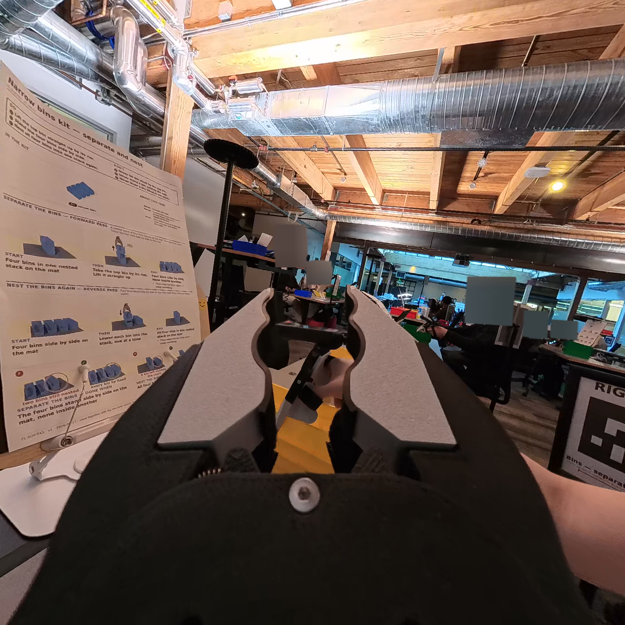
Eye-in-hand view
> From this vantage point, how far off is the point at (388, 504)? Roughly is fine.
2 in, roughly.
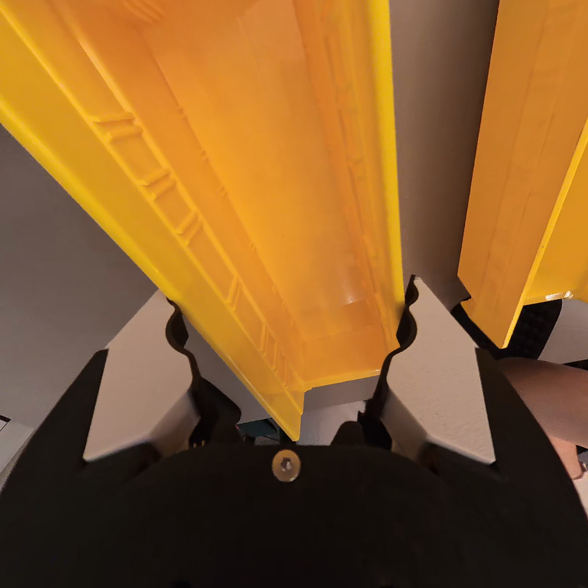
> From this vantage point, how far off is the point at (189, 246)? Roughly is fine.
5 in, roughly.
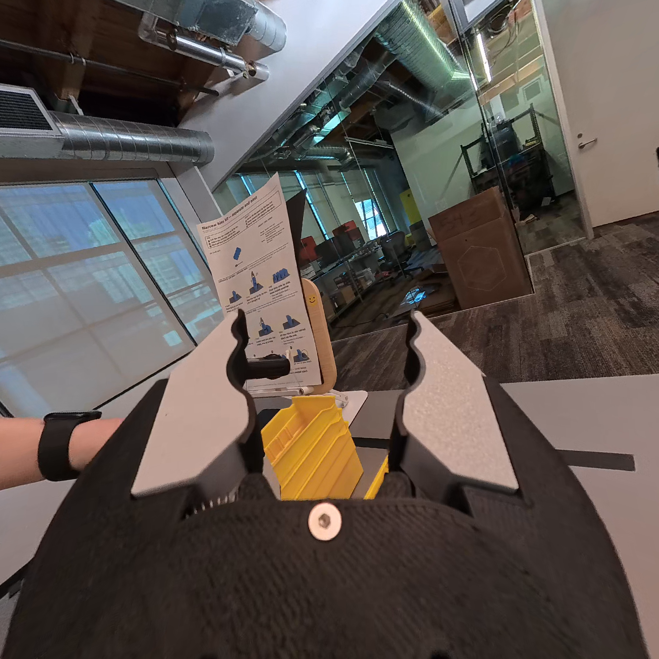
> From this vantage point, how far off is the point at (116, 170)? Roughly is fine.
119 in, roughly.
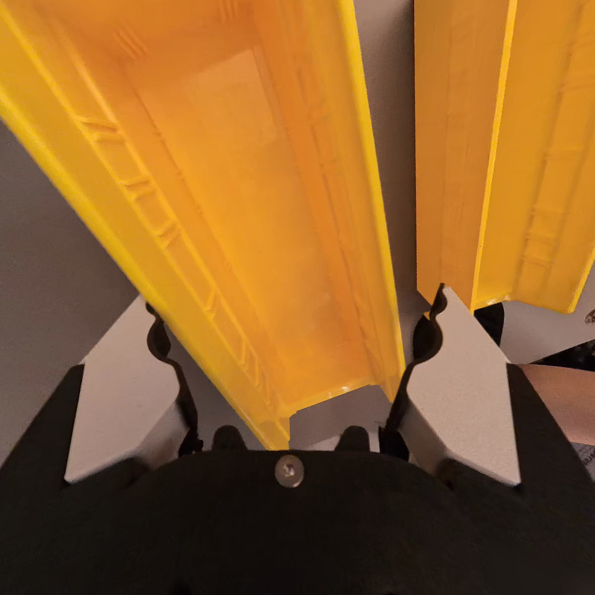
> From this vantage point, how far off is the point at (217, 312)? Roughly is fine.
6 in, roughly.
